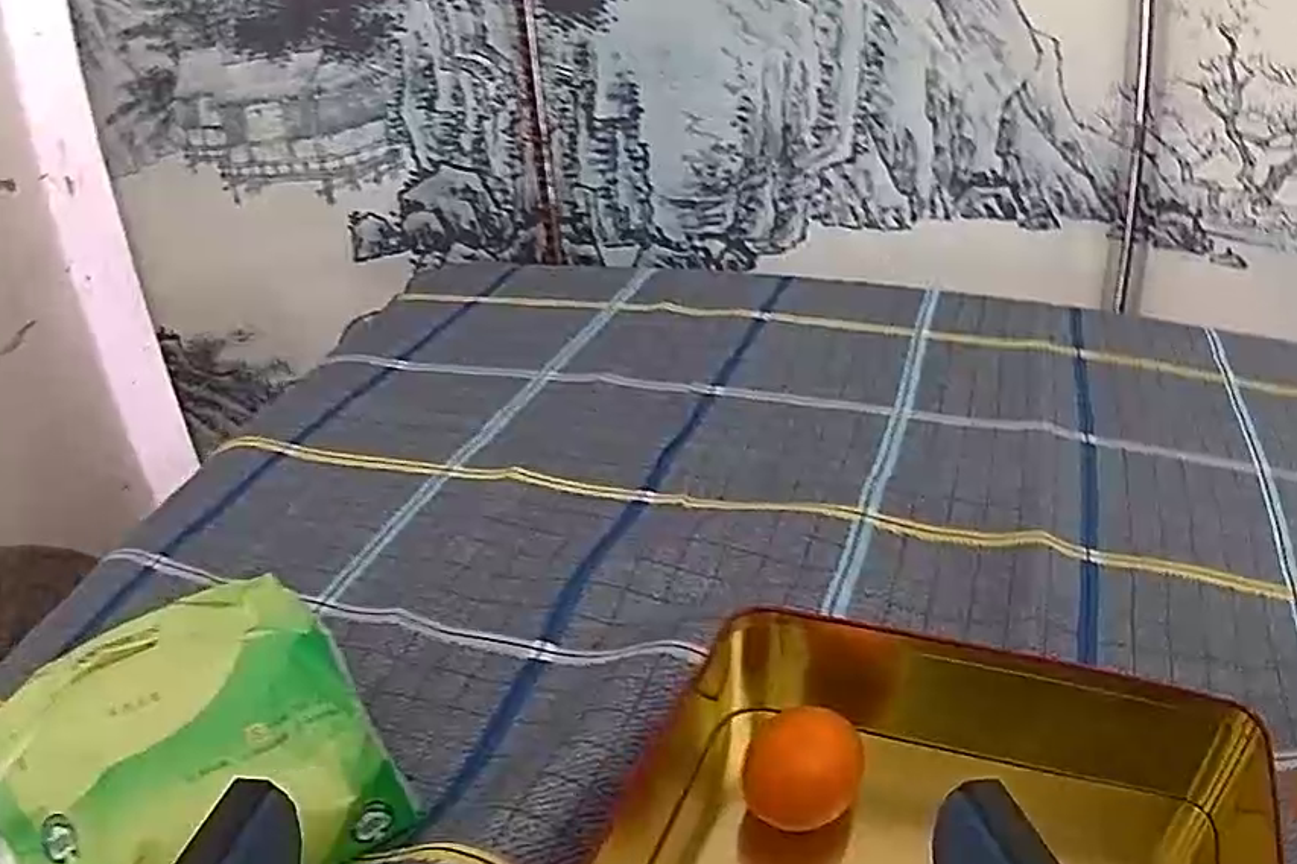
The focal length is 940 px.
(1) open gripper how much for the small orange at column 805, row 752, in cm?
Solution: 3.5 centimetres
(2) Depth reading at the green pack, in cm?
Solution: 23.8 centimetres
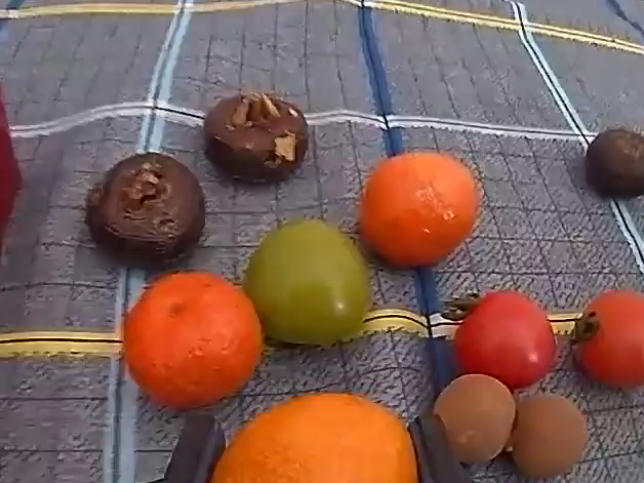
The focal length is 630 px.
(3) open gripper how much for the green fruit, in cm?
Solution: 3.6 centimetres
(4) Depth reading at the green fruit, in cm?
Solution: 17.8 centimetres
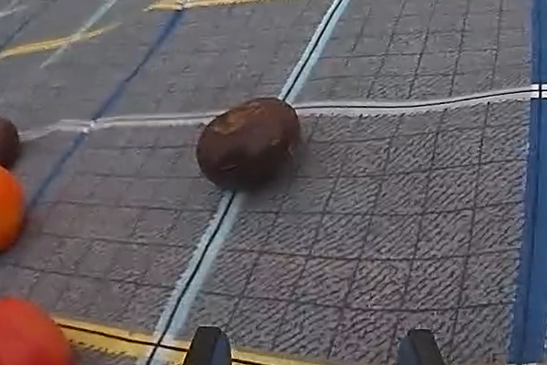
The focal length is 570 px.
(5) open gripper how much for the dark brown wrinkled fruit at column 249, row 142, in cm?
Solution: 3.8 centimetres
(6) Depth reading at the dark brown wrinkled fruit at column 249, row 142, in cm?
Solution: 18.7 centimetres
